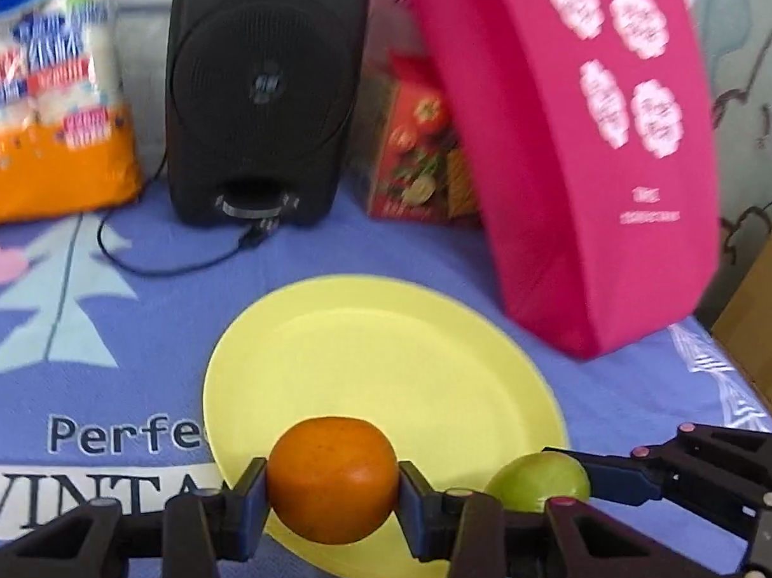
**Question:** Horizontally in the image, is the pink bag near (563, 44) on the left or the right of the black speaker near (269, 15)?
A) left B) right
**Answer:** B)

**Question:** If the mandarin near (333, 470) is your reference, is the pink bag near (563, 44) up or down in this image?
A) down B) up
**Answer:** B)

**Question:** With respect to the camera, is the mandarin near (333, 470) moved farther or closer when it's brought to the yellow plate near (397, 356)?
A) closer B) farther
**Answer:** B)

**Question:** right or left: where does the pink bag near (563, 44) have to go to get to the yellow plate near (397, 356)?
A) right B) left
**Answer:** B)

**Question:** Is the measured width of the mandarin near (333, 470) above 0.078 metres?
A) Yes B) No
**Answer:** B)

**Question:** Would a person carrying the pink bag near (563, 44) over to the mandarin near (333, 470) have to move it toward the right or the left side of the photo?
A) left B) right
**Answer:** A)

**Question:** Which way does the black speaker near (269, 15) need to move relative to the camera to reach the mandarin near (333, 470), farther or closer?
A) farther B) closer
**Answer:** B)

